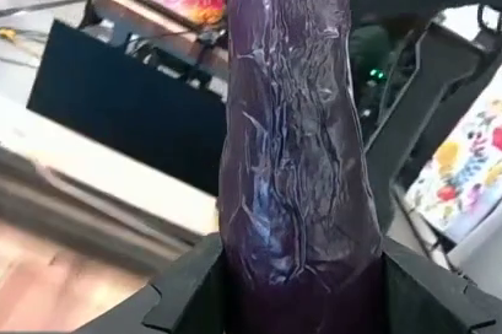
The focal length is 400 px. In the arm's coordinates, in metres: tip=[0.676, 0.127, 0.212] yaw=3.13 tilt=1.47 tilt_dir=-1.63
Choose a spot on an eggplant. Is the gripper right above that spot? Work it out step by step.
Eggplant: pixel (298, 170)
Spot straight below the gripper: below the picture
Error right in the picture ≈ -0.016 m
Error up in the picture ≈ -0.013 m (measured parallel to the ground, though from here the point appears above the landing spot)
Picture right, in the arm's axes = (cos(yaw), sin(yaw)) = (cos(3.13), sin(3.13)) = (-1.000, 0.012)
Picture up, in the arm's axes = (-sin(yaw), cos(yaw)) = (-0.012, -1.000)
Move = error right × picture right + error up × picture up = -0.016 × (-1.000, 0.012) + (-0.013) × (-0.012, -1.000) = (0.016, 0.013) m
Target = tip + move = (0.676, 0.127) + (0.016, 0.013) = (0.692, 0.140) m
Length of the move = √(0.016² + 0.013²) = 0.021 m
Lined up (within 0.02 m)? 0.021 ≥ 0.02, so no
